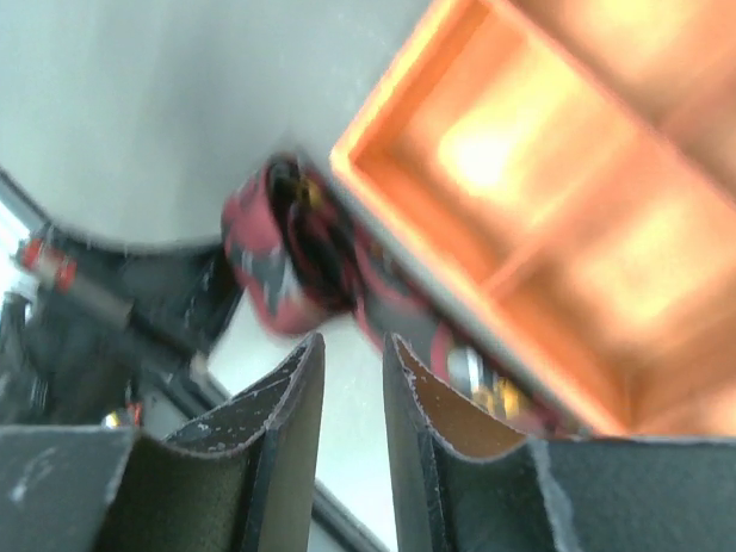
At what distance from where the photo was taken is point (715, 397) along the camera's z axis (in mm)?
167

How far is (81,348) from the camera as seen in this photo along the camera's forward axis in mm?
206

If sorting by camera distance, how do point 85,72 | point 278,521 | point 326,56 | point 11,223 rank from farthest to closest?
point 11,223 > point 85,72 > point 326,56 > point 278,521

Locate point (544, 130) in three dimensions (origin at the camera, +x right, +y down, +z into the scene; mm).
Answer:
(78, -64, 206)

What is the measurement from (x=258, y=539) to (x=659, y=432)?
0.178 m

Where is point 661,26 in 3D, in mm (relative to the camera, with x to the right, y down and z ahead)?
(111, -94, 177)

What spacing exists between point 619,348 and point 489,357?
6.3cm

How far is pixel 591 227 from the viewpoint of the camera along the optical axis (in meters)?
0.210

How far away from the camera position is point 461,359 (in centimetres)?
25.1

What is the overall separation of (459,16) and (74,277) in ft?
0.631

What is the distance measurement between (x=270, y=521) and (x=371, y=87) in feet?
0.718

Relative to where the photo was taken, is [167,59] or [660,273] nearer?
[660,273]

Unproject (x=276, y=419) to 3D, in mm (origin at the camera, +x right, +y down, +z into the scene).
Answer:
(-16, 25, 81)

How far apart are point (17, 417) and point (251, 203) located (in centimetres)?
13.8

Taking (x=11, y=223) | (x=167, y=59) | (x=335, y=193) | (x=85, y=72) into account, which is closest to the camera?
(x=335, y=193)

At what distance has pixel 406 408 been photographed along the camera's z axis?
0.089 meters

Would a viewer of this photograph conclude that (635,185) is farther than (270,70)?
No

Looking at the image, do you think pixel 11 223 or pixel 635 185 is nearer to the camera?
pixel 635 185

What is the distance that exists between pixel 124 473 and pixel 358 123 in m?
0.181

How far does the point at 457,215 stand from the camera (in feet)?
0.757

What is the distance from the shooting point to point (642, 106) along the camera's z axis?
187 millimetres

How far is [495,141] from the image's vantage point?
0.708 ft

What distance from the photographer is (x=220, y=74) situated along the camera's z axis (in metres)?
0.275
